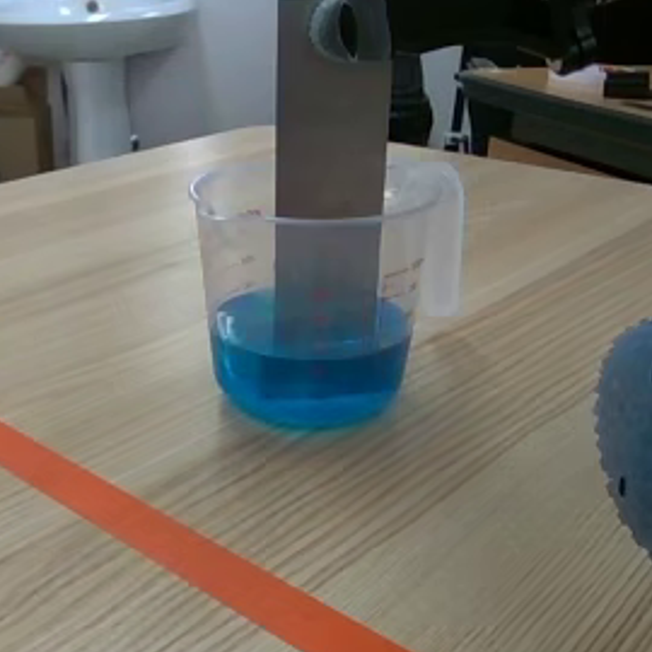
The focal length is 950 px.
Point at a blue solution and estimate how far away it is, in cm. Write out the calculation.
Pixel: (310, 380)
Edges: (213, 352), (405, 371)
Size in the image = sqrt((405 - 213)**2 + (371 - 352)**2) = 193 px
Actual size ~ 7.4 cm
Depth = focal length * actual size / size in the image = 950 * 7.4 / 193 = 36.4 cm
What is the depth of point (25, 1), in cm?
249.5
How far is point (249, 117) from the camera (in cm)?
273.2
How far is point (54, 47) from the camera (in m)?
2.402
